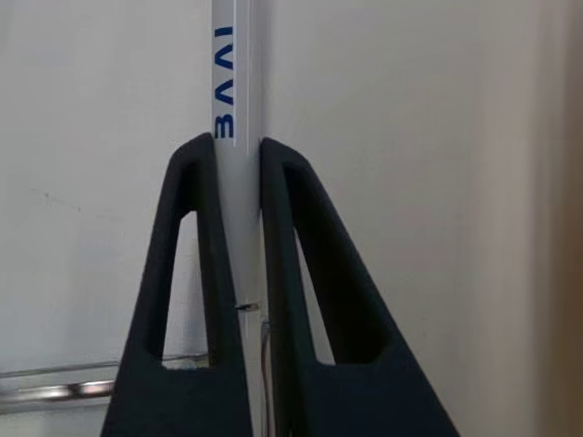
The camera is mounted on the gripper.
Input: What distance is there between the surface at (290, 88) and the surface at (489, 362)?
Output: approximately 7.6cm
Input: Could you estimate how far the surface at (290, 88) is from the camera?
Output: approximately 16.1cm
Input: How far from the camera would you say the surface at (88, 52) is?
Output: approximately 16.0cm
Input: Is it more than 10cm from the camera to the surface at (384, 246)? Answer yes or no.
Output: yes
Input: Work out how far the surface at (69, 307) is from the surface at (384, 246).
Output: approximately 7.3cm
